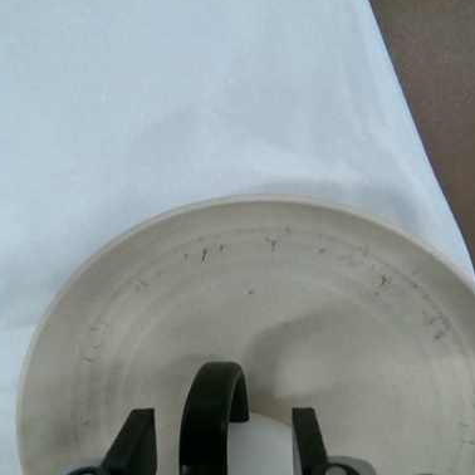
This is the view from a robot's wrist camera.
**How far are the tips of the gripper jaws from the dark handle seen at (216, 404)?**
It measures 0.6 in.

